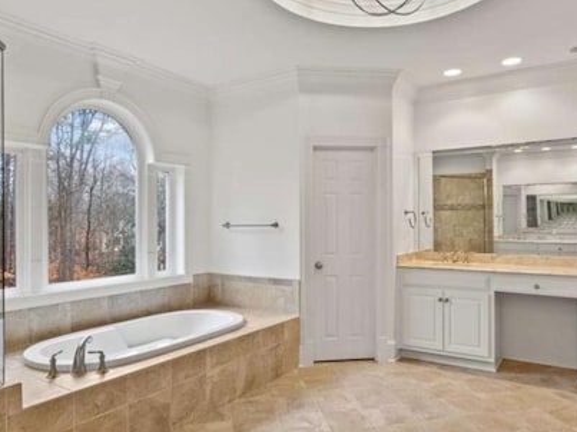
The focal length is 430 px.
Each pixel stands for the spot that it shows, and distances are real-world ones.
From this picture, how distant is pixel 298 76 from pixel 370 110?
0.70 m

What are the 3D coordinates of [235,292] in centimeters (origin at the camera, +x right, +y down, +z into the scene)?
(-49, 72, 409)

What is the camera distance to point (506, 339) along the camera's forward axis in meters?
3.79

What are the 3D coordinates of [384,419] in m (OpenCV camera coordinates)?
(0.61, 1.29, 2.70)

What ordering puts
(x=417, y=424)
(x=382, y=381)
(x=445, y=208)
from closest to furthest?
(x=417, y=424) < (x=382, y=381) < (x=445, y=208)

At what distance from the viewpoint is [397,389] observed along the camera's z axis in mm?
3147

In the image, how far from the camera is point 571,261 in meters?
3.49

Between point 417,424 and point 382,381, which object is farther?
point 382,381

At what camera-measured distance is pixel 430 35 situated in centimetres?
293

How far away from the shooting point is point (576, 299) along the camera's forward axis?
11.2 ft

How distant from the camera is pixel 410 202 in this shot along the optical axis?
407 centimetres

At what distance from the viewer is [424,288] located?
3711 millimetres

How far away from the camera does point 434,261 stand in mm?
4020

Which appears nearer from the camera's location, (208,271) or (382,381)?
(382,381)

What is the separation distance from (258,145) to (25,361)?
240 cm

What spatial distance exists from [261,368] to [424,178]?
7.63 feet

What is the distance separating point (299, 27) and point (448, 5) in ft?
3.16

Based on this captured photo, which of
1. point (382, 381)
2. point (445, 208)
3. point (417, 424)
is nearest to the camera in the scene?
point (417, 424)

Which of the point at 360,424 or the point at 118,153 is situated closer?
the point at 360,424

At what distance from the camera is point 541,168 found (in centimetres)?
364

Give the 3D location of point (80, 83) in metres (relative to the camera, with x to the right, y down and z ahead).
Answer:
(-1.53, -0.98, 3.26)

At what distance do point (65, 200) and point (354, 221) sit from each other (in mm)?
2327

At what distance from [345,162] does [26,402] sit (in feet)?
9.19
